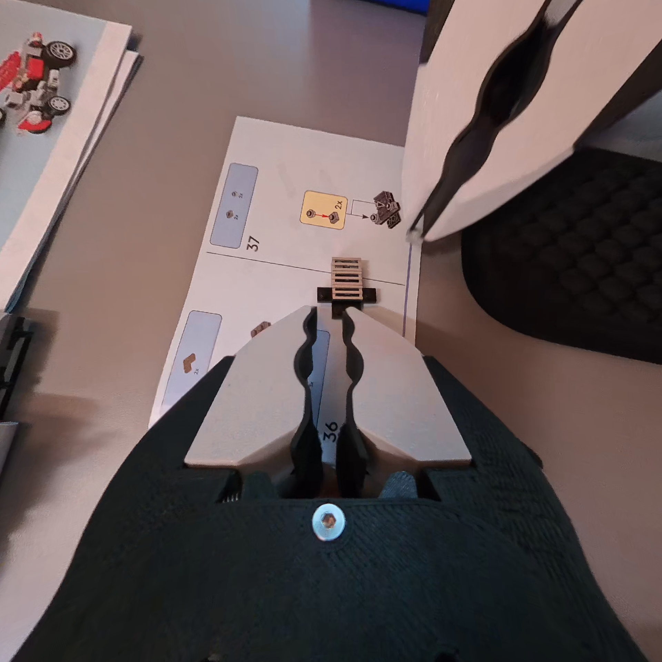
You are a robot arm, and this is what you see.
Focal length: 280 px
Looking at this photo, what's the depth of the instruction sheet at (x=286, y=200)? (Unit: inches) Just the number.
6.6
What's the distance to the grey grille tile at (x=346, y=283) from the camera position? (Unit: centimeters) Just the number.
14.7
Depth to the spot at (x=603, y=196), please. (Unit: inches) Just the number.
6.4
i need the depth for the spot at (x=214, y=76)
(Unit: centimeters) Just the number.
18.3
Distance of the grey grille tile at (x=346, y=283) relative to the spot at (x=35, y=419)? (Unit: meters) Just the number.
0.163
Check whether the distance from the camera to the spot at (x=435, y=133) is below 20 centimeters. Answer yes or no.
Yes.
